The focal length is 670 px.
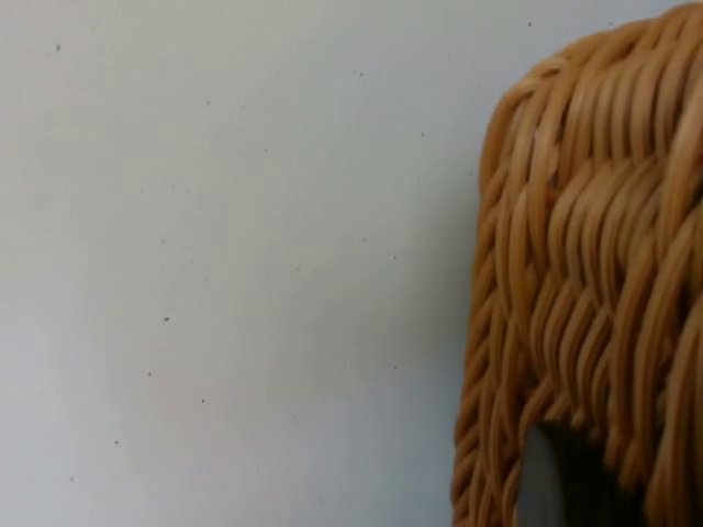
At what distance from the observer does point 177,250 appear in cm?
17.5

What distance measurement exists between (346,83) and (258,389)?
93mm

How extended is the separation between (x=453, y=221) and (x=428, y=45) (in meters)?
0.056

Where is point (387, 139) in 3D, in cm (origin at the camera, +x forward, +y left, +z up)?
(20.8, -1.0, 4.2)

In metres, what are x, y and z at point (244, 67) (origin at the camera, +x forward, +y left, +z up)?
(0.177, 0.029, 0.055)

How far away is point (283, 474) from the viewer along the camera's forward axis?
208mm

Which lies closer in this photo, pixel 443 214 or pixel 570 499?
pixel 570 499

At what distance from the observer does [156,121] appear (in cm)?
16.6

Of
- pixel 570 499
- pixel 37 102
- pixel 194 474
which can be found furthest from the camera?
pixel 194 474

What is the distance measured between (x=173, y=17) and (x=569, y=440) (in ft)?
0.430

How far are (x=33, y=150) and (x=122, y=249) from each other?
0.030 m

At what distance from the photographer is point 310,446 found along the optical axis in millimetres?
212

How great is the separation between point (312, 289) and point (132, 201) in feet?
0.195

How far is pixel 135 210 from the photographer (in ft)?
0.548

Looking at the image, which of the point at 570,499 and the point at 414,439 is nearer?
the point at 570,499

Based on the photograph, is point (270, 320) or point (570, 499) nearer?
point (570, 499)

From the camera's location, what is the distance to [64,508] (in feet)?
0.558

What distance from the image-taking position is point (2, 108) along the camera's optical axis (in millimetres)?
148

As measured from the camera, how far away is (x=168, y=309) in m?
0.177

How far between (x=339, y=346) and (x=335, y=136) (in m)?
0.064

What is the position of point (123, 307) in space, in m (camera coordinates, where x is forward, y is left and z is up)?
(0.170, 0.058, -0.008)

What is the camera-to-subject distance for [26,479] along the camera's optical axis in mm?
163

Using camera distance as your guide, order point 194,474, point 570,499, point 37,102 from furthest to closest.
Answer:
point 194,474 → point 37,102 → point 570,499
